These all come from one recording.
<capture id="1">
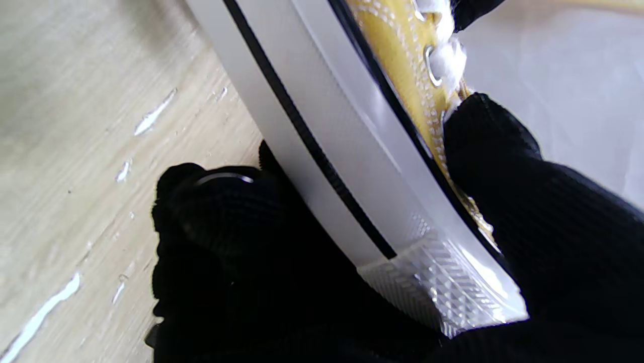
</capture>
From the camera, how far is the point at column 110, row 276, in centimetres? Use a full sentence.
The estimated depth of the point at column 110, row 276 from the camera is 17.7 centimetres.
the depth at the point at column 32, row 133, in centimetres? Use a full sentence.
From the lens, the point at column 32, row 133 is about 11.7 centimetres away.
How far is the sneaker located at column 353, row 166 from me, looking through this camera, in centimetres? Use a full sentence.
From the lens, the sneaker located at column 353, row 166 is about 6.1 centimetres away.
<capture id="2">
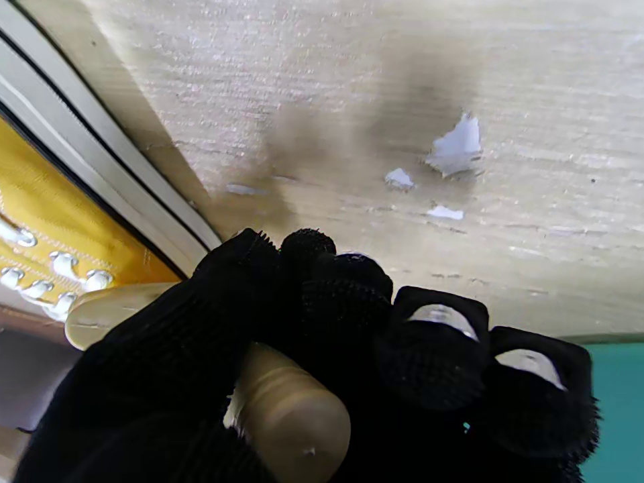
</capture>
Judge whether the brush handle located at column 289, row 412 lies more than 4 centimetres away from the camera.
Yep.
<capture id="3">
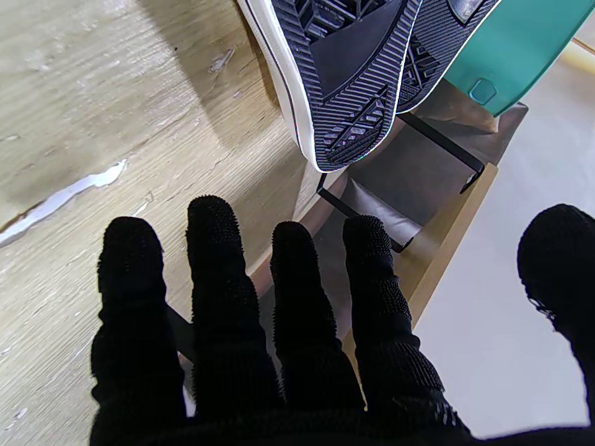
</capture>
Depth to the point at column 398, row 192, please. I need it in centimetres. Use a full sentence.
From the look of it, the point at column 398, row 192 is 59.8 centimetres from the camera.
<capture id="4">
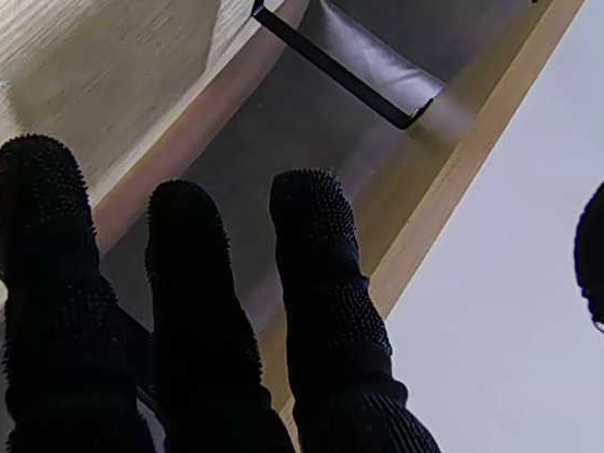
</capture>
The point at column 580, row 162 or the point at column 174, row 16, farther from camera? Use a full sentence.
Comparing the point at column 174, row 16 and the point at column 580, row 162, the more distant object is the point at column 580, row 162.
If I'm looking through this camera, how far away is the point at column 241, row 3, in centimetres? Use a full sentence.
From the viewpoint of this photo, the point at column 241, row 3 is 42.3 centimetres away.
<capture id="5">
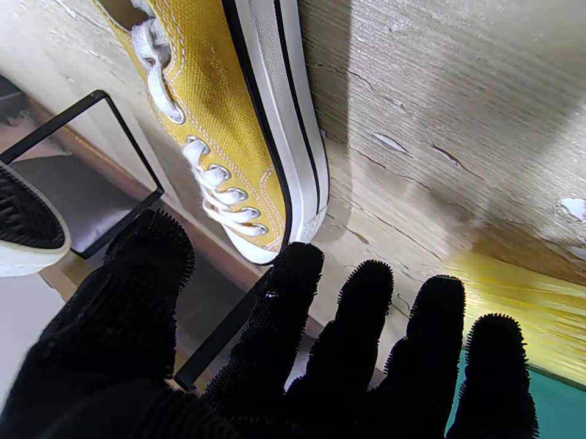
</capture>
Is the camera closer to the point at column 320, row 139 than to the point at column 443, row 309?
Nope.
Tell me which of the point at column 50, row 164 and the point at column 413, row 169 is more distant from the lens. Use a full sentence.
Of the two, the point at column 50, row 164 and the point at column 413, row 169, the farther is the point at column 50, row 164.
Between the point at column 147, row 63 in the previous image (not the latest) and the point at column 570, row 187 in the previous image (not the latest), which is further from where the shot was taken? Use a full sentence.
Checking the point at column 570, row 187 in the previous image (not the latest) against the point at column 147, row 63 in the previous image (not the latest), the farther from the camera turns out to be the point at column 570, row 187 in the previous image (not the latest).
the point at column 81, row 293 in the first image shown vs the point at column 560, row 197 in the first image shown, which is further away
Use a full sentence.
Of the point at column 81, row 293 in the first image shown and the point at column 560, row 197 in the first image shown, the camera is farther from the point at column 81, row 293 in the first image shown.
